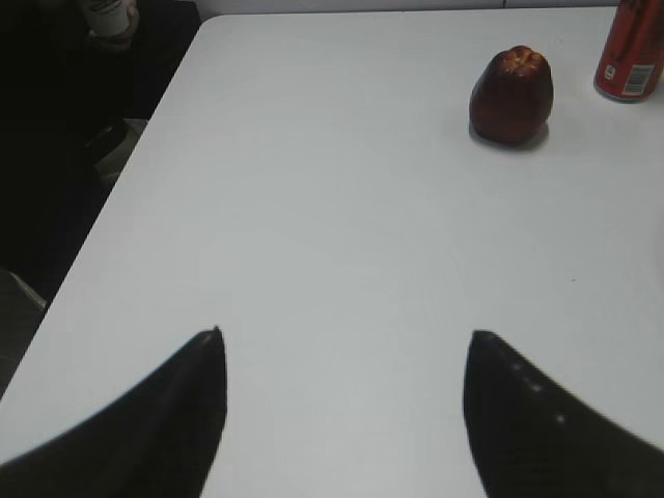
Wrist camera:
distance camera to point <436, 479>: 11.9 inches.
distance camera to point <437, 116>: 20.4 inches.
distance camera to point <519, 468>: 3.5 inches.
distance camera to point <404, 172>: 18.5 inches.
